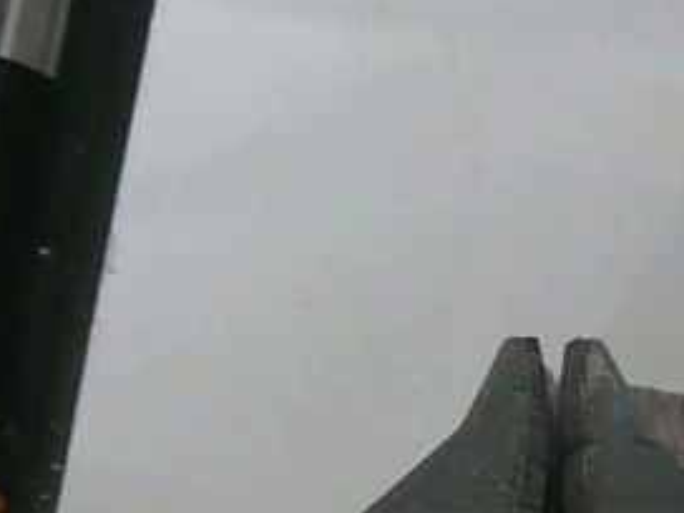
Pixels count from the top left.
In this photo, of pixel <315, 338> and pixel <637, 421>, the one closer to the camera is pixel <637, 421>.
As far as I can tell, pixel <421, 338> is 23.8 centimetres from the camera.
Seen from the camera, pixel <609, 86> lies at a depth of 23.0 centimetres.
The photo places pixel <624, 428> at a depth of 10.6 centimetres.
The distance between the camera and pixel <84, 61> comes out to 27.2 centimetres.
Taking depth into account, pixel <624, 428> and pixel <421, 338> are 13.2 centimetres apart.
